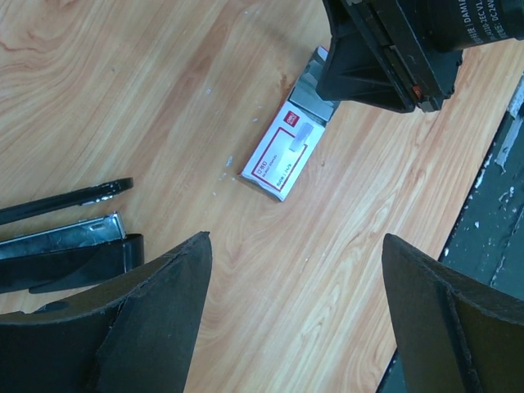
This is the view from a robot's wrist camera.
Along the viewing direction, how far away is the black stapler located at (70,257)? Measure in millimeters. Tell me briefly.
214 millimetres, roughly.
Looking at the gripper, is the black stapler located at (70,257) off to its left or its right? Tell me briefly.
Hmm, left.
